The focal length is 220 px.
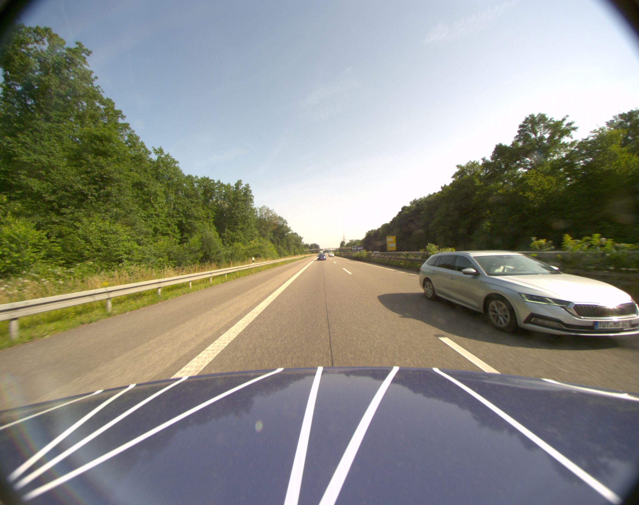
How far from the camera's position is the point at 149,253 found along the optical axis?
2133cm

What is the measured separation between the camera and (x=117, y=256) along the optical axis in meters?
17.5

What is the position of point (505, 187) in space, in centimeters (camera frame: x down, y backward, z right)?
(-1189, -3980, 3287)

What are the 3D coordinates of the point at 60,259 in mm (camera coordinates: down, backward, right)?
(273, -15069, -17457)

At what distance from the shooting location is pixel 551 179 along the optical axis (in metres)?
37.1

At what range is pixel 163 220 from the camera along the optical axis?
170 ft

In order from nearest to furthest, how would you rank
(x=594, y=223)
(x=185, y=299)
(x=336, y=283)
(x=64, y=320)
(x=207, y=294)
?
(x=64, y=320) → (x=185, y=299) → (x=207, y=294) → (x=336, y=283) → (x=594, y=223)

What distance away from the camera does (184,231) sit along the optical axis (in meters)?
61.0

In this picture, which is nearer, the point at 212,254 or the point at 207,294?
the point at 207,294

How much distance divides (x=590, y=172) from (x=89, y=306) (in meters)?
49.1

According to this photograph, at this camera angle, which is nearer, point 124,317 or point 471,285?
point 471,285

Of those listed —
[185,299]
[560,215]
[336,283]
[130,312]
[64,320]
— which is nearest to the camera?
[64,320]

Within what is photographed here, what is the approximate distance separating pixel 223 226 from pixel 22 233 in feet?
220

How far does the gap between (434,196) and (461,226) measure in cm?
2710

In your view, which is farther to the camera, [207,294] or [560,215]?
[560,215]

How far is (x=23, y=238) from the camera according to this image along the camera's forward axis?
12.1m

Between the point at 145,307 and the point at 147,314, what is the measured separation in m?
0.92

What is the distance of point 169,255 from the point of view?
26.6 m

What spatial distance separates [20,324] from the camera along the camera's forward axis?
14.8ft

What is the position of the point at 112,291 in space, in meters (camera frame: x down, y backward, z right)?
(1.21, -7.53, -7.00)

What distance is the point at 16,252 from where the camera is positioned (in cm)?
1204

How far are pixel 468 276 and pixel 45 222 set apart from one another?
28.2m

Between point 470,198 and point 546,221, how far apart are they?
21112 millimetres
